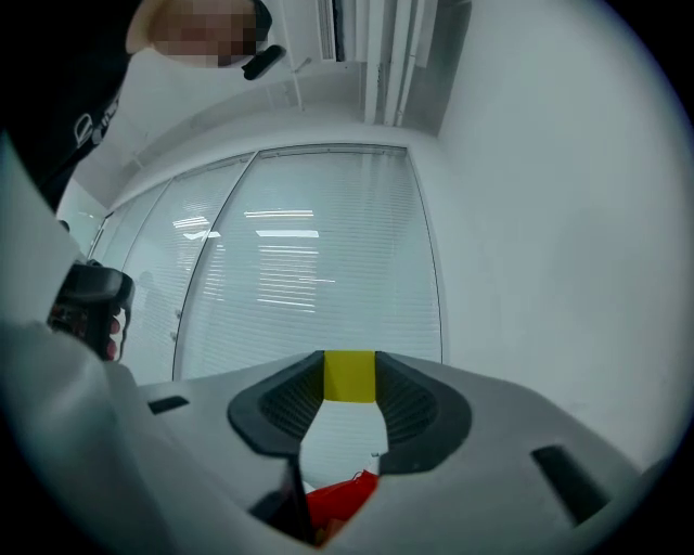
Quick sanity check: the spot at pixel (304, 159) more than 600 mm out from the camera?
yes
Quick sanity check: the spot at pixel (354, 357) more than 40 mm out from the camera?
yes
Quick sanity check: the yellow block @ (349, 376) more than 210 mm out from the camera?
no
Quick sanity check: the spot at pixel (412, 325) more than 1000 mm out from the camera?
no
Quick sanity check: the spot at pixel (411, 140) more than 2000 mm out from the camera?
no
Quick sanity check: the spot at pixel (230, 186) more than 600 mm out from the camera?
yes
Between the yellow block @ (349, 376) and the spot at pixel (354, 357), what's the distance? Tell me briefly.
Roughly 14 mm in a straight line.
